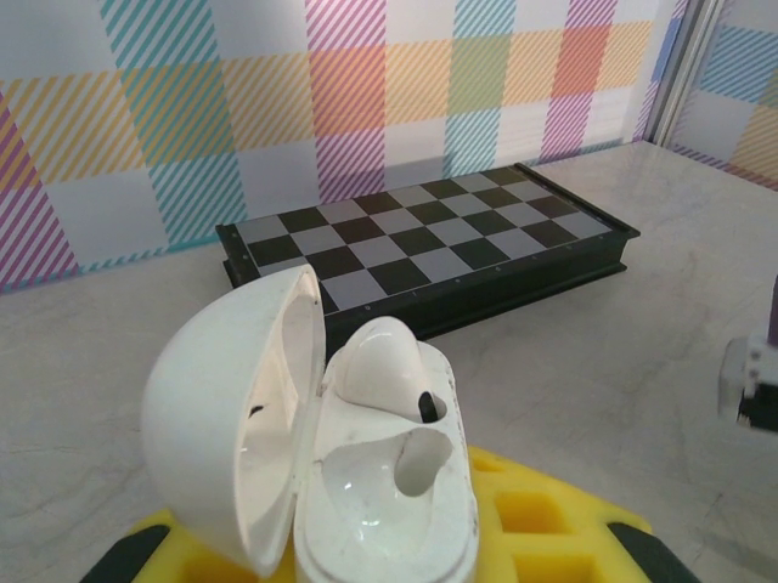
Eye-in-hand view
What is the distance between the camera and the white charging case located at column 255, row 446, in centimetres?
Approx. 5.9 centimetres
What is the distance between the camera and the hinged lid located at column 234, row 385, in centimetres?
Approx. 5.1 centimetres
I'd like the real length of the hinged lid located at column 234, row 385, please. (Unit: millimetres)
Approx. 33 millimetres
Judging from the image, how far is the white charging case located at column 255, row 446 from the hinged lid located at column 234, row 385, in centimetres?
Approx. 1.1 centimetres
